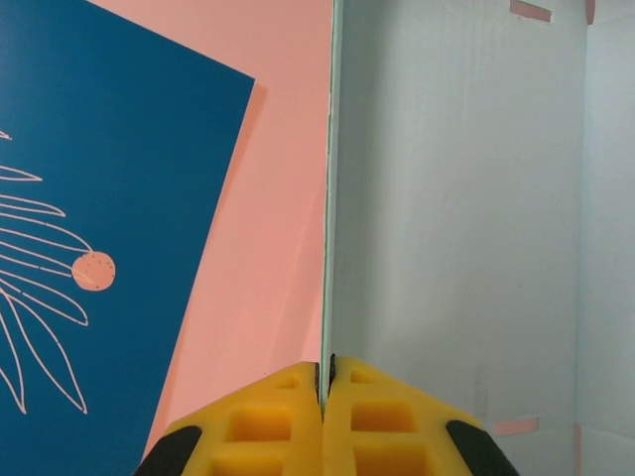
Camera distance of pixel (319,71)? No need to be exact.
43 cm.
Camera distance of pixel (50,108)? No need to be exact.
34 cm.
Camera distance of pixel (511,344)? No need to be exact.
15 cm.
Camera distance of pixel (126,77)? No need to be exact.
36 cm.
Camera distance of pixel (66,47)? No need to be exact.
34 cm.
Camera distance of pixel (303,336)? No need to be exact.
44 cm.
